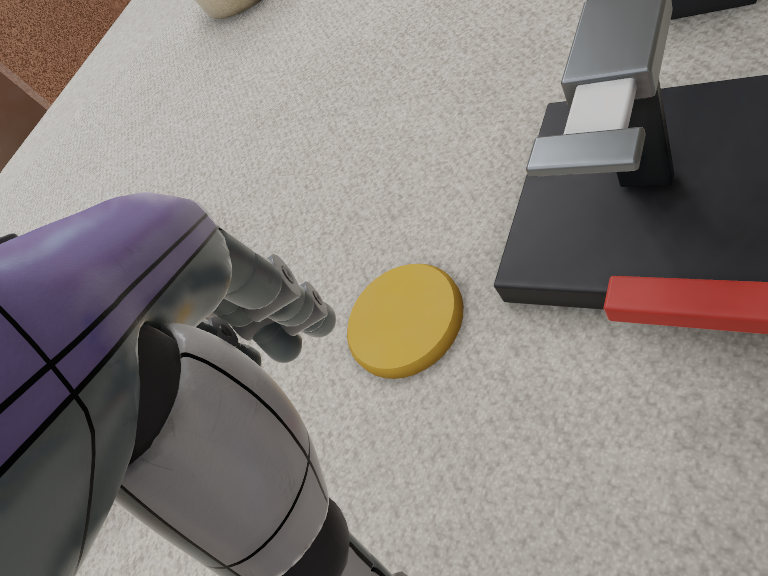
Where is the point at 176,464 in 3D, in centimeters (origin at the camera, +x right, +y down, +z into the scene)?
(-3.0, 2.6, 8.3)

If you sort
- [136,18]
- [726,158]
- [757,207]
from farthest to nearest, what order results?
[136,18], [726,158], [757,207]

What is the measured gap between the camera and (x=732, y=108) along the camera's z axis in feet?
1.145

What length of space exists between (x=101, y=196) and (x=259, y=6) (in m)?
0.364

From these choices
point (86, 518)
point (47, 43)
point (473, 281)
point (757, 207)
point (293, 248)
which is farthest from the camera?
point (47, 43)

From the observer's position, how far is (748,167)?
0.324m

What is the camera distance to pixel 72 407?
64 millimetres

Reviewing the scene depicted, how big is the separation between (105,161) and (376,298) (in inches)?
23.61

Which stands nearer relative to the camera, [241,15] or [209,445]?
[209,445]

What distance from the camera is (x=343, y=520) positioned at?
0.372ft

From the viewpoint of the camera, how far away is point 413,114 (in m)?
0.537

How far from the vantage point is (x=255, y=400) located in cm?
9.2

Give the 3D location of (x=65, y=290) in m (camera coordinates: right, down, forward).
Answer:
(-0.041, 0.000, 0.074)

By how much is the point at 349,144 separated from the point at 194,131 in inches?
11.21

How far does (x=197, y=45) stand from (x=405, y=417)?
763mm

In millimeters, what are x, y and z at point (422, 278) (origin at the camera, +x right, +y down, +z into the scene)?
(28, -7, 413)

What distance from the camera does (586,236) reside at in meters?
0.351

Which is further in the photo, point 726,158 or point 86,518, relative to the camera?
point 726,158

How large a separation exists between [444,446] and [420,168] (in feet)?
0.804

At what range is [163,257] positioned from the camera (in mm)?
101

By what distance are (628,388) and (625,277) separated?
0.069 m

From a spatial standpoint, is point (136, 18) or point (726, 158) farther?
point (136, 18)

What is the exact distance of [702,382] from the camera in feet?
0.978
